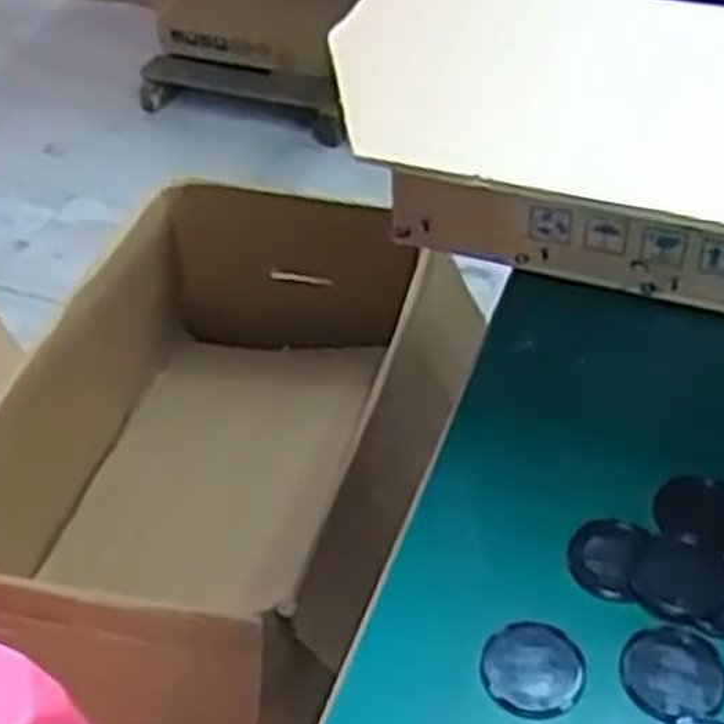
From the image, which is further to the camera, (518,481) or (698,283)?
(698,283)

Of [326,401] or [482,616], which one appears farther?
[326,401]

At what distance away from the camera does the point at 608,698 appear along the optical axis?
552 millimetres

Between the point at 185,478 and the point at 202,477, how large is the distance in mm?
23

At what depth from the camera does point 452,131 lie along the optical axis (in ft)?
2.550

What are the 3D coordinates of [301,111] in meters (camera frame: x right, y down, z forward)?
(-0.124, -0.517, 2.227)

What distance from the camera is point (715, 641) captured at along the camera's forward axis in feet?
1.862

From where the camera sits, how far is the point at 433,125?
0.780 m

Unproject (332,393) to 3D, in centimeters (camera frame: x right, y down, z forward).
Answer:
(-4.0, 4.1, 145.6)

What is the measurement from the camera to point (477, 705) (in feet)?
1.800

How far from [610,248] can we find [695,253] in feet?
0.182

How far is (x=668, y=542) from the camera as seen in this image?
2.000 feet

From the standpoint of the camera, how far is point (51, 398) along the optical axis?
1311mm

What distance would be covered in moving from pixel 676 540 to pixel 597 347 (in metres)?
0.157

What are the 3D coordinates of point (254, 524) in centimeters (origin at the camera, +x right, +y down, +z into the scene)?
(-12.3, 18.6, 125.1)

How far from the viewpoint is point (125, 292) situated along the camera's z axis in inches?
55.10

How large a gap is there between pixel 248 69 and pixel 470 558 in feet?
6.030

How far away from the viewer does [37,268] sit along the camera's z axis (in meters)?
2.008

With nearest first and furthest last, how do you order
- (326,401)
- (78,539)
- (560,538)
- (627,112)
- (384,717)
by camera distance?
(384,717)
(560,538)
(627,112)
(78,539)
(326,401)

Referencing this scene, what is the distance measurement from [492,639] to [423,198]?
33.1cm

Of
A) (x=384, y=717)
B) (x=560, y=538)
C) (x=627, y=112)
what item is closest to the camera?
(x=384, y=717)

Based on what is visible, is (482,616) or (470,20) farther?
(470,20)
